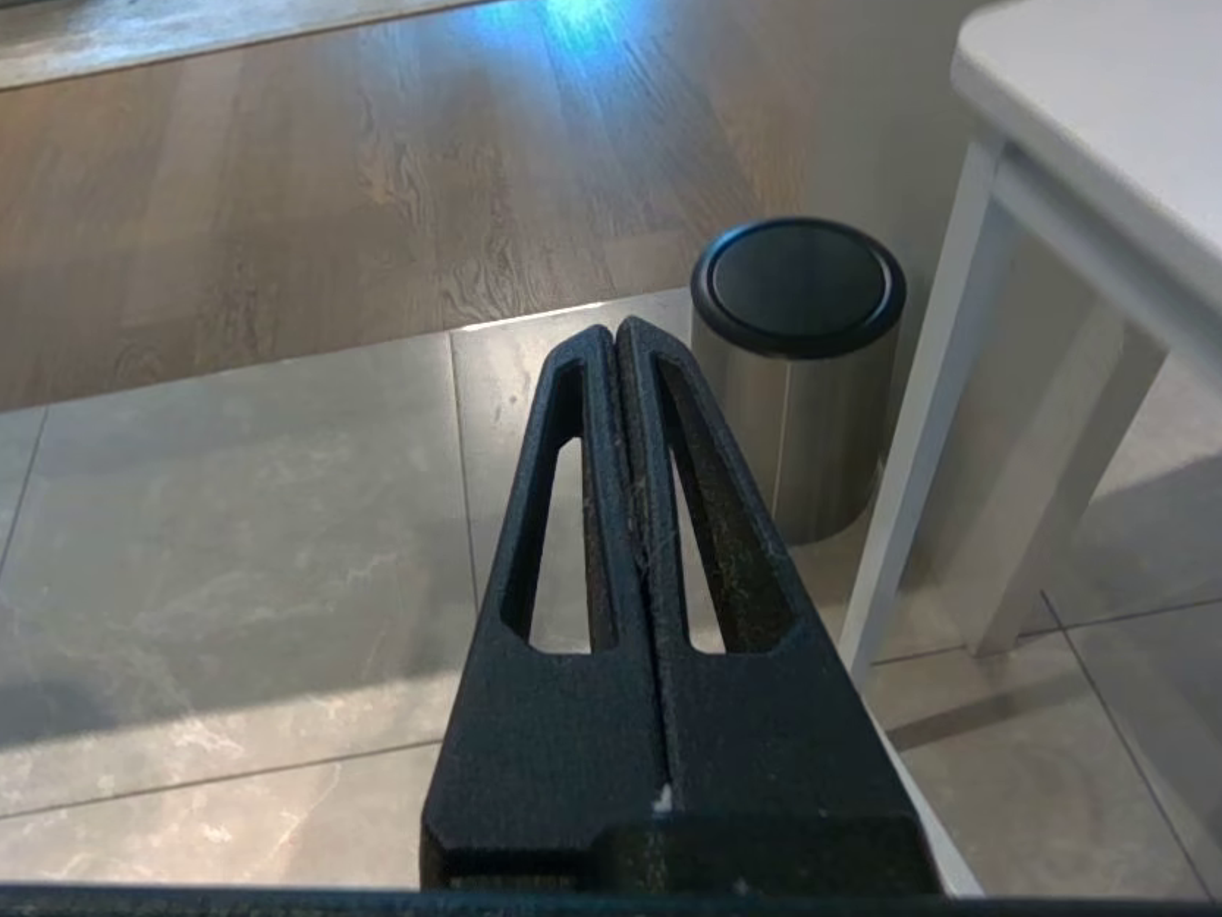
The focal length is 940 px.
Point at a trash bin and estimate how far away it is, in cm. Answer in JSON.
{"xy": [801, 288], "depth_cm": 92.5}
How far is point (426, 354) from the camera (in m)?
1.34
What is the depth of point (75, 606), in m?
1.13
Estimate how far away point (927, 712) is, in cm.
94.1
